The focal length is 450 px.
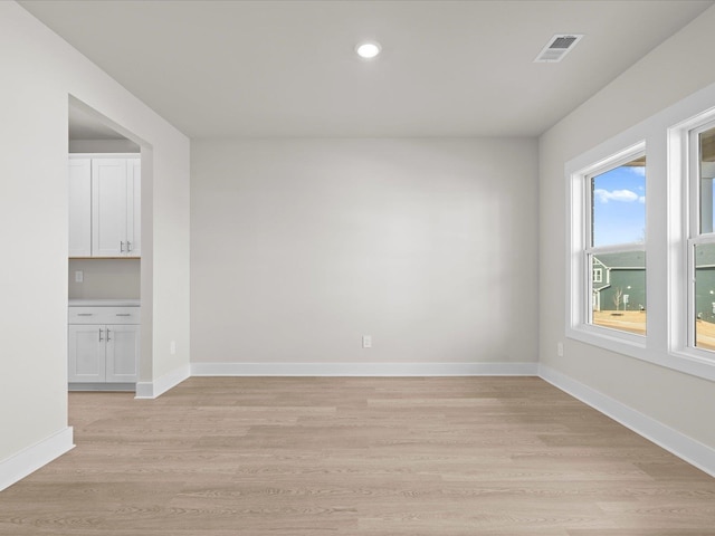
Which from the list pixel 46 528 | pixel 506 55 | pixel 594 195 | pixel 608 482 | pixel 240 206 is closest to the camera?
pixel 46 528

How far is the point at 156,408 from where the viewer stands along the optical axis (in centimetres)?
383

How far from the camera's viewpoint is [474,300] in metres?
5.03

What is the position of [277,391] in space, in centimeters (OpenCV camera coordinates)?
(-78, 121, 437)

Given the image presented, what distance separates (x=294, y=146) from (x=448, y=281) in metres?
2.32

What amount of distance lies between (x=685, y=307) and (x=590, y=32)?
184cm

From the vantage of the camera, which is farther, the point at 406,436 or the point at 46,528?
the point at 406,436

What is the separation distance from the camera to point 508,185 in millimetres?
5043

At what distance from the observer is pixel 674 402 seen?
2.84 m

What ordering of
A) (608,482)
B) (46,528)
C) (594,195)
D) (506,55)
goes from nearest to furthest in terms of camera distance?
(46,528)
(608,482)
(506,55)
(594,195)

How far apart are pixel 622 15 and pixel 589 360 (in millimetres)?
2690

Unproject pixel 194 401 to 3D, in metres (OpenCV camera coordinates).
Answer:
(-1.46, 1.20, 4.02)

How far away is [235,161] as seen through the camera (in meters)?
5.07

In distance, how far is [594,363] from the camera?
383cm

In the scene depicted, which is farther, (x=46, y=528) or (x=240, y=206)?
(x=240, y=206)

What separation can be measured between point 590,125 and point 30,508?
466 cm

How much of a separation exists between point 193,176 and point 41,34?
94.7 inches

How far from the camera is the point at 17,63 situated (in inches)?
98.6

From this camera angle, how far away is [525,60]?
3154 millimetres

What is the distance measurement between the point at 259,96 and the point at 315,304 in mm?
2275

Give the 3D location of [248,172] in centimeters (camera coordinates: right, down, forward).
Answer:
(-124, -108, 506)

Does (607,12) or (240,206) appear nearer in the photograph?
(607,12)

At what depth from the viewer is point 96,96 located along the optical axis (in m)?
3.27
